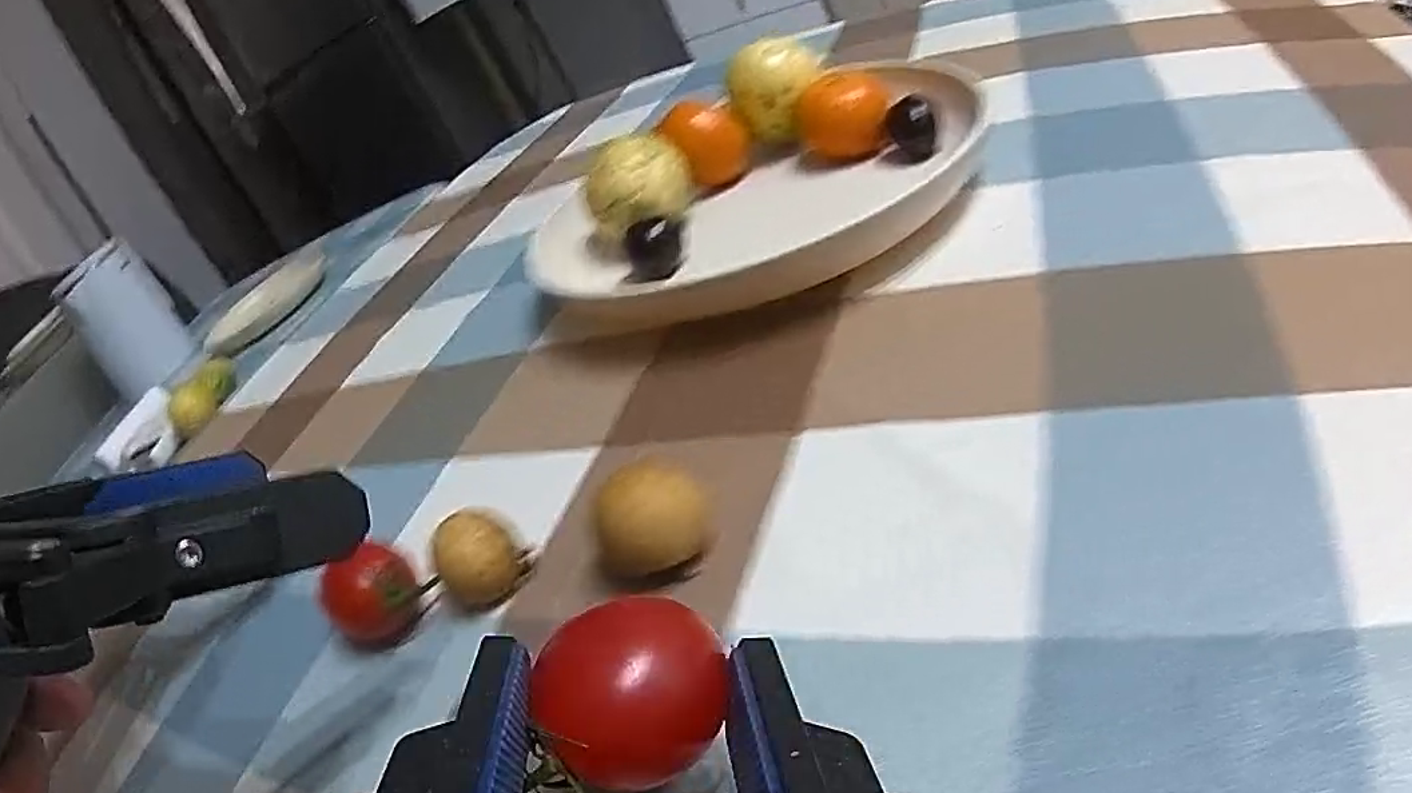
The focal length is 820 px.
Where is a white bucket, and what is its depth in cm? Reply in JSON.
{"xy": [115, 298], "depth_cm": 104.6}
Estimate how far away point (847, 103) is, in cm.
31.5
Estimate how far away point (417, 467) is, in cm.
30.5
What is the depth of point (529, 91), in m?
2.310
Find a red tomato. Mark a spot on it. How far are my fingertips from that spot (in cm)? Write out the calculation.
Where the fingertips would meet: pixel (630, 692), depth ~ 12.9 cm
Red tomato: pixel (627, 696), depth ~ 11.9 cm
Ahead = object depth - fingertip depth = 11.9 - 12.9 = -1.0 cm
Right of the fingertips ~ -0.1 cm
Down from the fingertips ~ -0.2 cm
Straight-line distance = sqrt(ahead**2 + right**2 + down**2) = sqrt((-1.0)**2 + (-0.1)**2 + (-0.2)**2) = 1.0 cm
